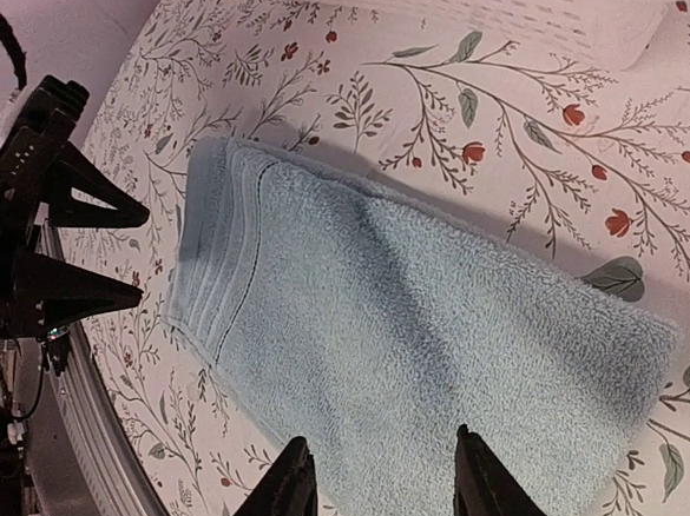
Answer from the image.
To place the white perforated plastic basket at <598, 14> at the pale blue terry towel at <368, 325>, which direction across the image would it travel, left or right? Return JSON.
Answer:
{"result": "left"}
Which direction in the image, down or up, should the pale blue terry towel at <368, 325> be moved toward the white perforated plastic basket at <598, 14>? Return JSON.
Answer:
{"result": "up"}
Would getting the white perforated plastic basket at <598, 14> to the pale blue terry towel at <368, 325> involve moving it closer to the camera or farther from the camera? Return JSON.
Answer:
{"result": "farther"}
